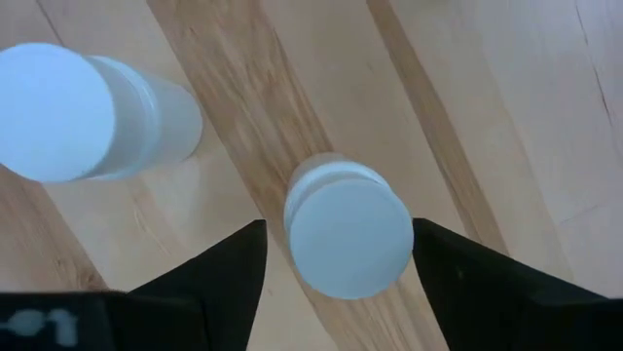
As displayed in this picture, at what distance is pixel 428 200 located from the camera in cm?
16.0

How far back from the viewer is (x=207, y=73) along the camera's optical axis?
0.481 ft

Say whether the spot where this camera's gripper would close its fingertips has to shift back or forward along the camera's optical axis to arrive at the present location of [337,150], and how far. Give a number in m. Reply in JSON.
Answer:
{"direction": "forward", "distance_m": 0.045}

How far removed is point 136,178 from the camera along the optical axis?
152mm

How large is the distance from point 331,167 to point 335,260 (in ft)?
0.098

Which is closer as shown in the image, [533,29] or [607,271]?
[533,29]

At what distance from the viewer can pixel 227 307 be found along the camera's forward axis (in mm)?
72

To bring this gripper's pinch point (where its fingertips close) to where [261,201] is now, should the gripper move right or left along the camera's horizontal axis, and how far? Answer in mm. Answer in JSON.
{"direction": "left", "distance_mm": 36}

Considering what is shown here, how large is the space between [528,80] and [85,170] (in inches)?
7.34

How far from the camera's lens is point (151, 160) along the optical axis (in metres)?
0.110

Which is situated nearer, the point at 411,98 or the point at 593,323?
the point at 593,323

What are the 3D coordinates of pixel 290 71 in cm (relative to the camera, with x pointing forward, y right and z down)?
(14.8, -1.1, -5.0)

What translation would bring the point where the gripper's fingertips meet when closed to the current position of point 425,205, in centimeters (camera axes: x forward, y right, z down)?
(5.1, 4.7, -0.5)

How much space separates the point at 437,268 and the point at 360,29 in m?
0.113

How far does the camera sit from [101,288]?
0.159m

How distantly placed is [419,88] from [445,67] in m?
0.016

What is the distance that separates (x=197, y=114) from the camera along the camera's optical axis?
0.471ft

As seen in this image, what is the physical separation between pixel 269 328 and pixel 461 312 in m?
0.118

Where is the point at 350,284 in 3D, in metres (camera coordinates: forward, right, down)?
(0.090, 0.011, 0.030)

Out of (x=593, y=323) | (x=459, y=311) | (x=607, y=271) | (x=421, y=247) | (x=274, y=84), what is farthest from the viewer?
(x=607, y=271)

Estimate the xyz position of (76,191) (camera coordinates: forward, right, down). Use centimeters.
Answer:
(15.1, -11.5, 0.6)

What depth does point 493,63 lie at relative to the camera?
0.498 ft

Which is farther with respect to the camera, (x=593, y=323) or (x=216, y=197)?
(x=216, y=197)

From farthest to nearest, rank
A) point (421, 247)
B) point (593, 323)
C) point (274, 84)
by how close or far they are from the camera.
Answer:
1. point (274, 84)
2. point (421, 247)
3. point (593, 323)

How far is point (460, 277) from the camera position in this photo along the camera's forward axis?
75 millimetres

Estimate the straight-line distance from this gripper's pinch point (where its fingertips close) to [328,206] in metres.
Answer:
0.027

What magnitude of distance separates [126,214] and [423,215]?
14.9 centimetres
